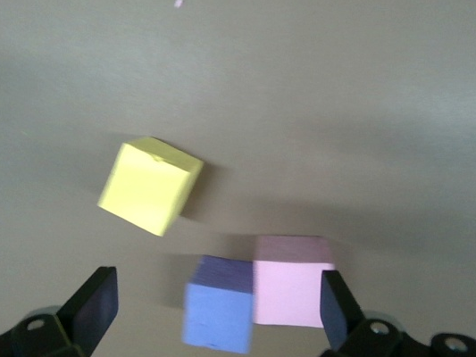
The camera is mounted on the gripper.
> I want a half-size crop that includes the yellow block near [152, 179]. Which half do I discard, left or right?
right
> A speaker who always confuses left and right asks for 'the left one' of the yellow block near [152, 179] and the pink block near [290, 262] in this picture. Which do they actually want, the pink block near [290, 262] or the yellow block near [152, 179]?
the pink block
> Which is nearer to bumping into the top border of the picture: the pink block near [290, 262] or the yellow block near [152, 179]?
the yellow block
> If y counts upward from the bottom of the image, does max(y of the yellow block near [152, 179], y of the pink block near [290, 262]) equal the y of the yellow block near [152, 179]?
yes
